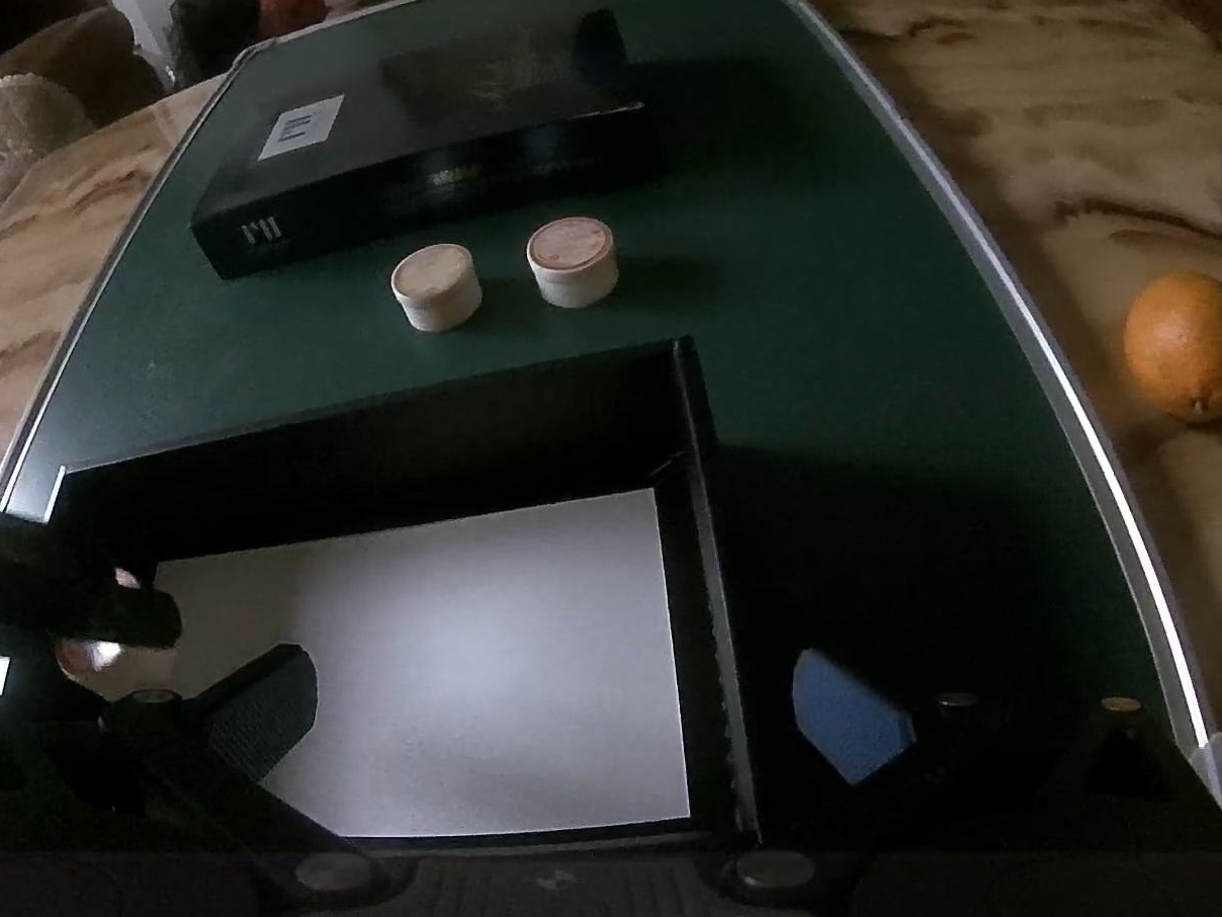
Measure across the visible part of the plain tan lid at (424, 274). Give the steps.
Real size ≈ 4.0 cm
Edges: (393, 290), (469, 252)
Size in the image = √((469 − 393)² + (290 − 252)²) = 85 px
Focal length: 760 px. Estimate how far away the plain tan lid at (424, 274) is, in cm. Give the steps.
Distance from the camera = focal length × real size / size in the image = 760 × 4.0 / 85 = 35.8 cm
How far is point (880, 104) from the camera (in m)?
0.391
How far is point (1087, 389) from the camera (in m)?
0.267
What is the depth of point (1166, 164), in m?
0.343
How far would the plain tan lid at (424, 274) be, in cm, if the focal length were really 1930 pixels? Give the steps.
Distance from the camera = focal length × real size / size in the image = 1930 × 4.0 / 85 = 90.8 cm
